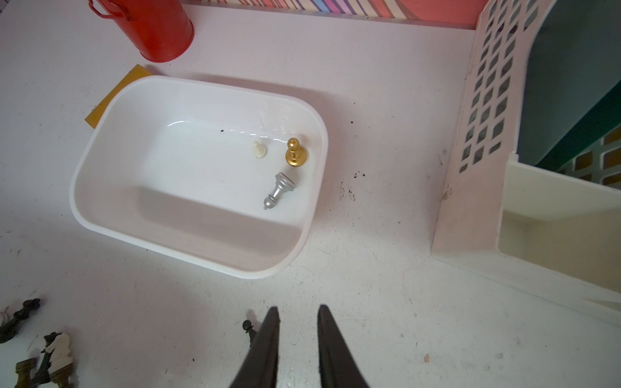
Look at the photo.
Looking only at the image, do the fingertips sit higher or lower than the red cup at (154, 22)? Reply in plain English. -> In the image, the fingertips appear lower than the red cup at (154, 22).
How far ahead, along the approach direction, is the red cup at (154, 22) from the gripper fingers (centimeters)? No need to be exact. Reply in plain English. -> Counting only the direction the gripper points, the red cup at (154, 22) is ahead of the jaw tips by 30 cm.
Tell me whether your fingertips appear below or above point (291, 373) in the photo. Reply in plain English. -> The fingertips appear above point (291, 373) in the photo.
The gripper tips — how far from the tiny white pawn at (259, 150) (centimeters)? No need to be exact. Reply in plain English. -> Right now, the tiny white pawn at (259, 150) is 21 cm from the gripper tips.
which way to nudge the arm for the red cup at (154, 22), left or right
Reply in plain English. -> Relative to the end effector, the red cup at (154, 22) falls on the left.
